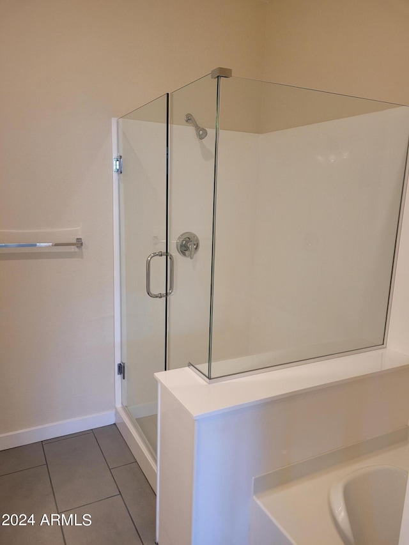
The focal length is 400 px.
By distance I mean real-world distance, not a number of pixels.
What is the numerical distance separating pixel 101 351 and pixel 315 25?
2.16 meters

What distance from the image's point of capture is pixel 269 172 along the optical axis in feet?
7.30

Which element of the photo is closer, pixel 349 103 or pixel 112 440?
pixel 349 103

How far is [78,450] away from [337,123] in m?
2.13

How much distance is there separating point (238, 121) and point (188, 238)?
74 cm

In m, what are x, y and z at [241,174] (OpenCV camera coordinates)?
(0.20, -0.52, 2.15)

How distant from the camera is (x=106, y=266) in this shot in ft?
7.66

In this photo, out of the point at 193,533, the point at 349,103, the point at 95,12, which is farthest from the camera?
the point at 95,12

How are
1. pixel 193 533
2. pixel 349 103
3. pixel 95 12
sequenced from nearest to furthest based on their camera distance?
pixel 193 533 → pixel 349 103 → pixel 95 12

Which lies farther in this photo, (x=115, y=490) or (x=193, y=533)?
(x=115, y=490)

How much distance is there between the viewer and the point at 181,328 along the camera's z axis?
180 cm

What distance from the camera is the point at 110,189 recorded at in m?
2.27

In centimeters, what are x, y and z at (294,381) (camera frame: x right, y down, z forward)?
(32, 39, 146)

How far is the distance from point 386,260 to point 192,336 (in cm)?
92

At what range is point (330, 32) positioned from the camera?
2043 mm

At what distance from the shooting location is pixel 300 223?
2.03 meters

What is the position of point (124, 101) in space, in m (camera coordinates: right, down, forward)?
(-0.44, -0.94, 2.22)

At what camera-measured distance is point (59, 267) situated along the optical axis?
220cm

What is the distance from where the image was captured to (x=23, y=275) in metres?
2.12

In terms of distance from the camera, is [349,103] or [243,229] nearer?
[349,103]

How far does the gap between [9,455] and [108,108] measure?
1942mm

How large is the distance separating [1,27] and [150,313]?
151 cm

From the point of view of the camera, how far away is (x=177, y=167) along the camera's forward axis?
178cm
